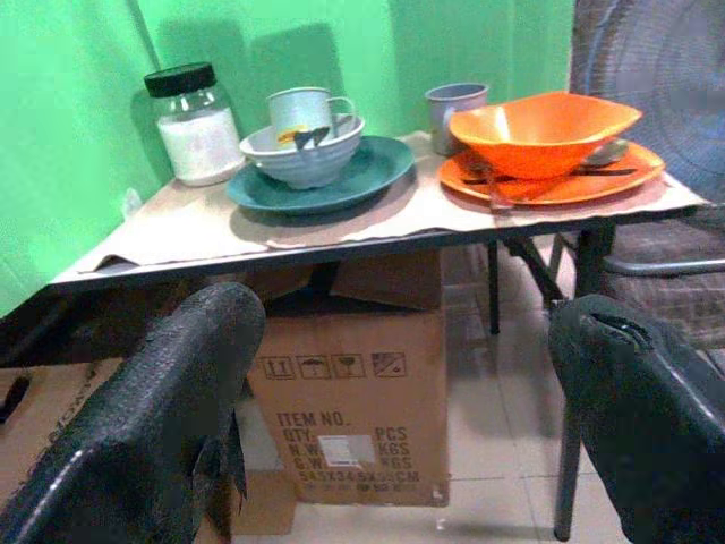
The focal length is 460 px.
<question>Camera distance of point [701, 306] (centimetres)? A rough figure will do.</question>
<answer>Around 72 cm.</answer>
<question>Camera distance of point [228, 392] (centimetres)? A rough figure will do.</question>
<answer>Around 8 cm.</answer>
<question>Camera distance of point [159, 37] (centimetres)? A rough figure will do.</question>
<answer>Around 66 cm.</answer>
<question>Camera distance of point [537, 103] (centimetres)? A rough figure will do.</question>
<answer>Around 56 cm.</answer>
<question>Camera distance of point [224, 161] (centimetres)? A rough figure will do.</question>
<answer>Around 65 cm.</answer>
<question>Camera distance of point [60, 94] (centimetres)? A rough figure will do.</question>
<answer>Around 51 cm.</answer>
